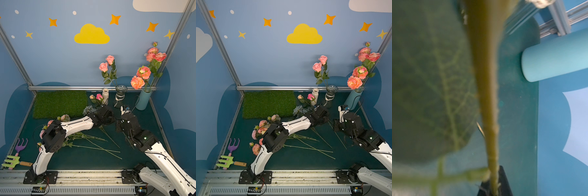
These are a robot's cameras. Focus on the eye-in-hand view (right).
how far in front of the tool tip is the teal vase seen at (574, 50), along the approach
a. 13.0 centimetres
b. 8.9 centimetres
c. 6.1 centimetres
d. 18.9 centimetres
d
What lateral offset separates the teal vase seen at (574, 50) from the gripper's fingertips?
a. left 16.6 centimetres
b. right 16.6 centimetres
b
